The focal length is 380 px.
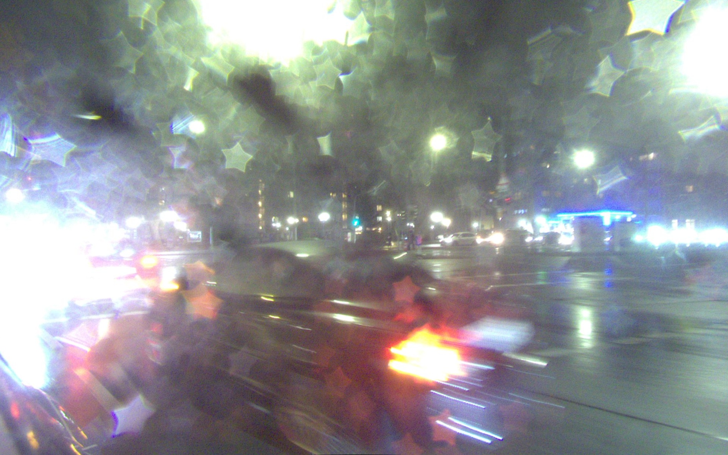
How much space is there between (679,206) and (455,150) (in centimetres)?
5808

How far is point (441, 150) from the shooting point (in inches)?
2228

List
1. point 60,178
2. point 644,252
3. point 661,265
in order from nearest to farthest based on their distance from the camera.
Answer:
point 661,265 < point 644,252 < point 60,178

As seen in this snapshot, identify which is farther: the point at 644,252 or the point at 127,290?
the point at 644,252

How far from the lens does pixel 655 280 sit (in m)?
11.2

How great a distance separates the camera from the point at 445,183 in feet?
178

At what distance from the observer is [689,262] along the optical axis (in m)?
16.5

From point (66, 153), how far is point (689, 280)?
4785 cm

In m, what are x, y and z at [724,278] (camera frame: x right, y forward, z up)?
(11.24, 11.61, -1.57)

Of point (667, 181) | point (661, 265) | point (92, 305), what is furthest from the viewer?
point (667, 181)

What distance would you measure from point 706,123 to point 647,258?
8.79 m

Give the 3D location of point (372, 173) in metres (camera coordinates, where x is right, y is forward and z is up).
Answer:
(2.97, 77.40, 10.44)

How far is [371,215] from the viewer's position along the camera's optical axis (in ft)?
183

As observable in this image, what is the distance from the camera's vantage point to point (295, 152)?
45532mm

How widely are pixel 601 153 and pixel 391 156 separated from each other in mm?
44715

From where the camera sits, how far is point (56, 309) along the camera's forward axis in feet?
24.3

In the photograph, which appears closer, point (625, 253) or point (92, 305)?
point (92, 305)

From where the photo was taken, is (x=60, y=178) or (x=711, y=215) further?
(x=711, y=215)

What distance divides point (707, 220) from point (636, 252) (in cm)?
7196

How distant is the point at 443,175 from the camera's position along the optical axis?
179ft

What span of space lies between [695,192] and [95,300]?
326ft

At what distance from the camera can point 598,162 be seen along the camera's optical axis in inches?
3087

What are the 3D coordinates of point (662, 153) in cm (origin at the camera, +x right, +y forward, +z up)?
(6412, 7974, 1482)
